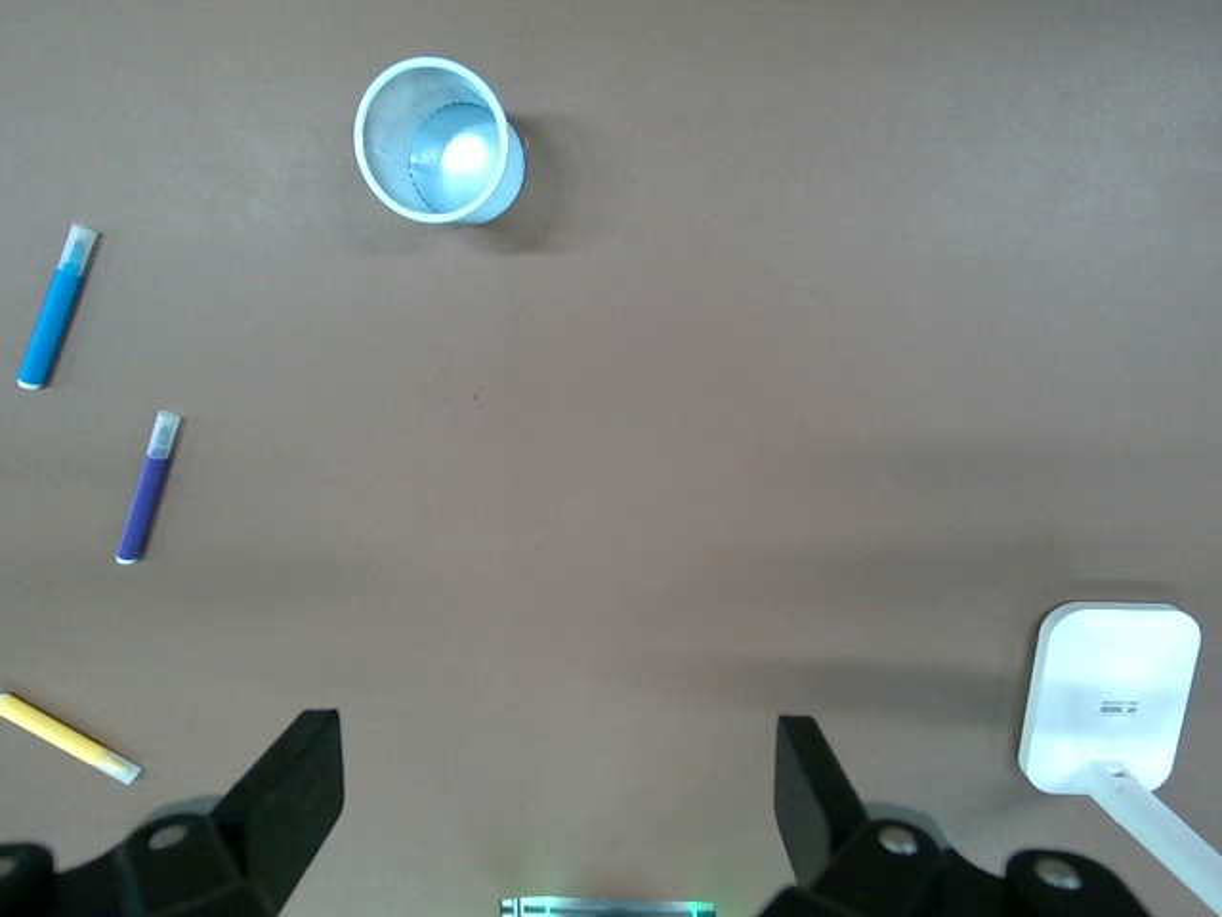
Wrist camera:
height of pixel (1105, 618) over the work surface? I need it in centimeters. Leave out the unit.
1.6
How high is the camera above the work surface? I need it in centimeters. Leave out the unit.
54.9
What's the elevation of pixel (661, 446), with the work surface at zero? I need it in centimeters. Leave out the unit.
0.0
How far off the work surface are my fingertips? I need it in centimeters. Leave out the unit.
40.5
